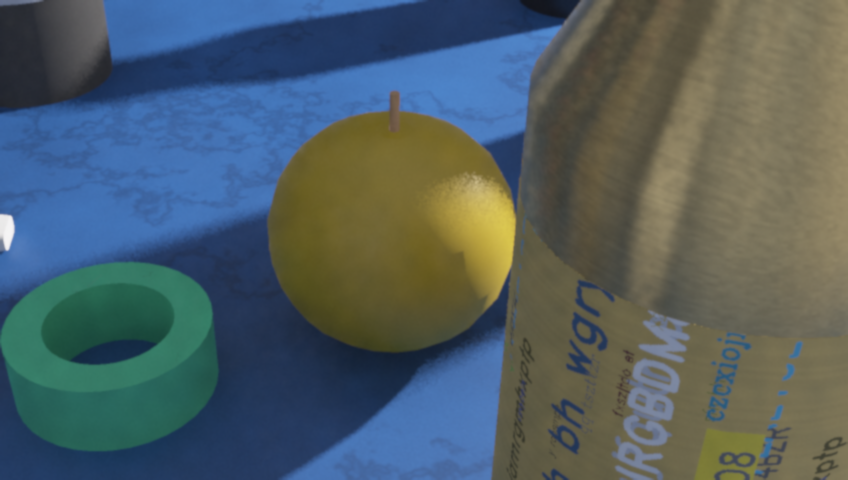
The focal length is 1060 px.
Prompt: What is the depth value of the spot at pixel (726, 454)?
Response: Looking through the camera, the spot at pixel (726, 454) is about 5.7 inches away.

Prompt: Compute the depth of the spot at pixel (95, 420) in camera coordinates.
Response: As far as I can tell, the spot at pixel (95, 420) is 9.7 inches from the camera.

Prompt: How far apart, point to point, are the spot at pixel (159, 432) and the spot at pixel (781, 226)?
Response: The actual distance between the spot at pixel (159, 432) and the spot at pixel (781, 226) is close to 6.9 inches.

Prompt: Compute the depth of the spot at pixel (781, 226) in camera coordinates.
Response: The spot at pixel (781, 226) lies at roughly 4.9 inches from the camera.

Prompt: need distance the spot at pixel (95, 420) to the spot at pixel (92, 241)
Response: As the crow flies, the spot at pixel (95, 420) to the spot at pixel (92, 241) is 3.6 inches.

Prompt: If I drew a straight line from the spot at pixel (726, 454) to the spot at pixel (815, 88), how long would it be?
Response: The spot at pixel (815, 88) lies at a distance from the spot at pixel (726, 454) of about 2.1 inches.

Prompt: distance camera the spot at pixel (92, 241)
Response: The depth of the spot at pixel (92, 241) is 12.8 inches.

